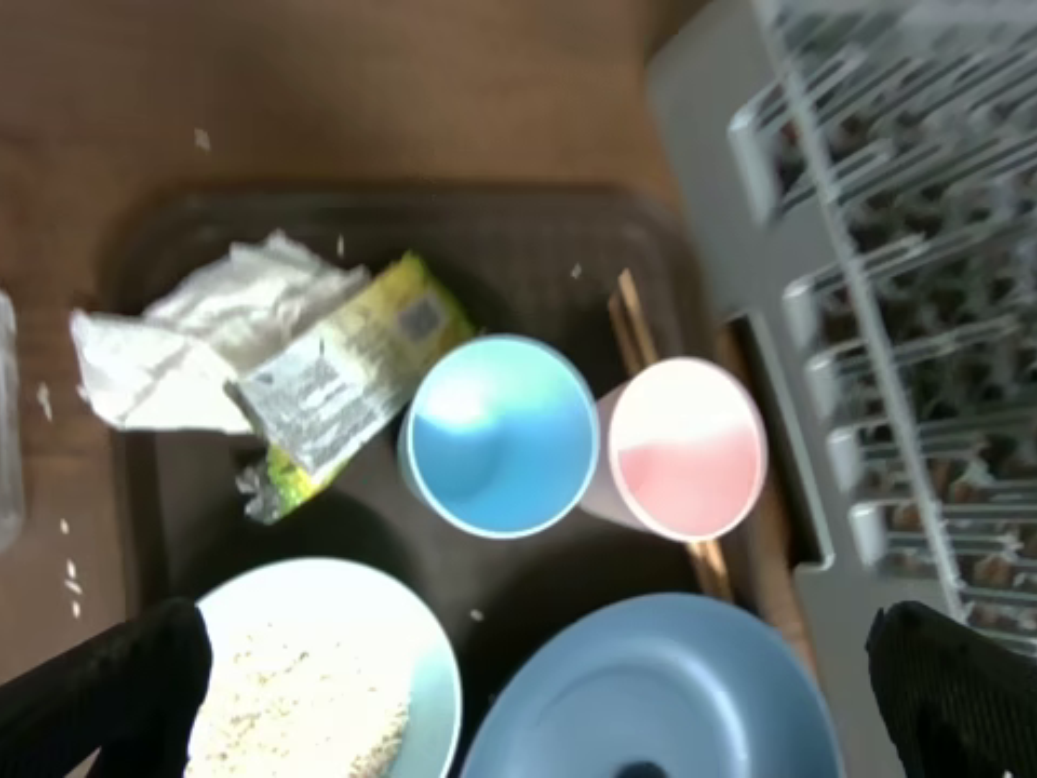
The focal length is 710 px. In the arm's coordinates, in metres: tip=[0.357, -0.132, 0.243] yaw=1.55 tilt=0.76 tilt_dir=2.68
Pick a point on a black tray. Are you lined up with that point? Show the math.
Black tray: pixel (504, 240)
Spot straight below the gripper: (347, 573)
Gap right in the picture ≈ 0.075 m
Gap up in the picture ≈ 0.171 m
Picture right, in the arm's axes = (cos(yaw), sin(yaw)) = (cos(1.55), sin(1.55)) = (0.021, 1.000)
Picture up, in the arm's axes = (-sin(yaw), cos(yaw)) = (-1.000, 0.021)
Move = gap right · picture right + gap up · picture up = 0.075 · (0.021, 1.000) + 0.171 · (-1.000, 0.021) = (-0.169, 0.079) m
Goal = tip + move = (0.357, -0.132) + (-0.169, 0.079) = (0.188, -0.053) m
Distance to move = √((-0.169)² + 0.079²) = 0.187 m
Lined up (within 0.02 m)? 0.187 ≥ 0.02, so no
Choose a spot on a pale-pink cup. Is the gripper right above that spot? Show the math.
Pale-pink cup: pixel (677, 485)
Spot straight below the gripper: (347, 573)
Gap right in the picture ≈ 0.147 m
Gap up in the picture ≈ 0.041 m
Picture right, in the arm's axes = (cos(yaw), sin(yaw)) = (cos(1.55), sin(1.55)) = (0.021, 1.000)
Picture up, in the arm's axes = (-sin(yaw), cos(yaw)) = (-1.000, 0.021)
Move = gap right · picture right + gap up · picture up = 0.147 · (0.021, 1.000) + 0.041 · (-1.000, 0.021) = (-0.038, 0.148) m
Goal = tip + move = (0.357, -0.132) + (-0.038, 0.148) = (0.319, 0.016) m
Distance to move = √((-0.038)² + 0.148²) = 0.153 m
Lined up (within 0.02 m)? 0.153 ≥ 0.02, so no
